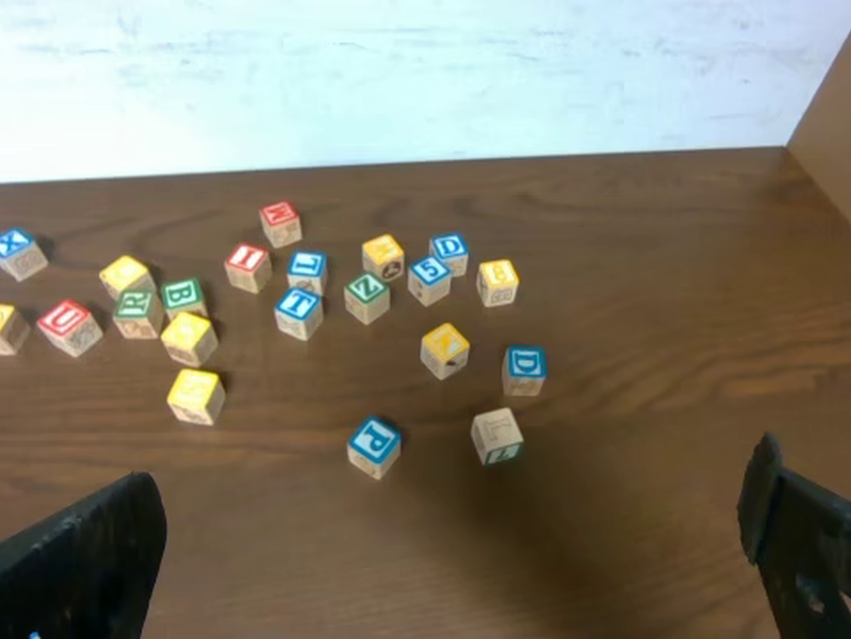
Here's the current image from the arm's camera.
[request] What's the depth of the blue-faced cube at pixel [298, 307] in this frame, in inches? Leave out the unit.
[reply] 19.4
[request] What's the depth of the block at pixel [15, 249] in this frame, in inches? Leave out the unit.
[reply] 19.9
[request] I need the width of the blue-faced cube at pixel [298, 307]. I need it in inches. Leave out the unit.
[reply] 1.5
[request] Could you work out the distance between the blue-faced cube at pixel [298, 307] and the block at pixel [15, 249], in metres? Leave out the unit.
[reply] 0.263
